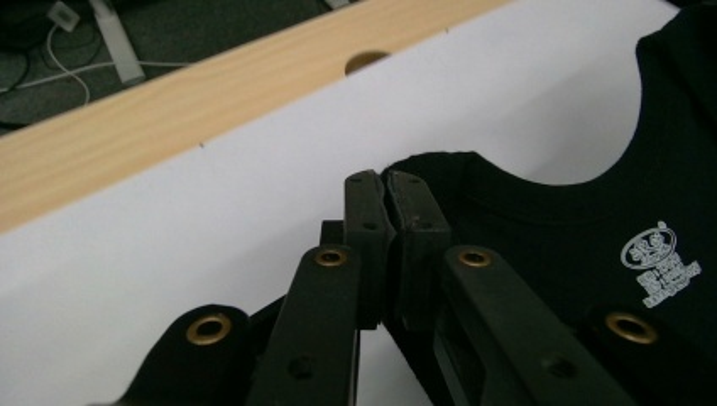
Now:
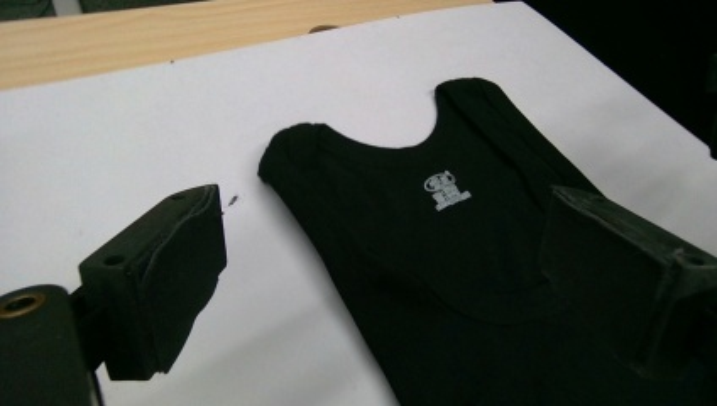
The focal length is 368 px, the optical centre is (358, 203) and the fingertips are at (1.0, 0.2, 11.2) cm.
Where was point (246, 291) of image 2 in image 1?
out of view
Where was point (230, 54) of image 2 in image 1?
[264, 124]
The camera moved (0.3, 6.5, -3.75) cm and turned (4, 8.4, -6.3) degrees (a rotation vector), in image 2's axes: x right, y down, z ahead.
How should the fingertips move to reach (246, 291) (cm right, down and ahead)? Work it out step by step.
In image 1: out of view, so can't triangulate
Depth ≈ 17.8 cm
Right of the camera = (x - centre x) · depth / focal length = (246 - 358) · 17.8 / 368 = -5.4 cm
Down from the camera = (y - centre y) · depth / focal length = (291 - 203) · 17.8 / 368 = 4.3 cm
Offset = (right, down, depth) - fingertips = (-5.4, 4.3, 17.8) - (1.0, 0.2, 11.2) = (-6.4, 4.1, 6.6) cm
Is that point where the fingertips would close? no
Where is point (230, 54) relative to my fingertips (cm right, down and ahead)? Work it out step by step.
In image 1: (264, 124)
Lens distortion: small
Without the rotation = (264, 124) rotated by (-4, -8.4, 6.3) degrees = (214, 134)
Shift in y = 134 - 54 = 80 px
Pixels from centre = 134 - 203 = -69 px
Depth = (focal length · move down - pixels from centre · move ahead) / shift = (368 · 6.5 - (-69) · (-3.75)) / 80 = (2392 - 258.75) / 80 = 2133.25 / 80 = 26.7 cm
Right of the camera = (x - centre x) · depth / focal length = (230 - 358) · 26.7 / 368 = -9.3 cm
Down from the camera = (y - centre y) · depth / focal length = (54 - 203) · 26.7 / 368 = -10.8 cm
Offset = (right, down, depth) - fingertips = (-9.3, -10.8, 26.7) - (1.0, 0.2, 11.2) = (-10.3, -11.0, 15.5) cm
Is that point where the fingertips would close? no
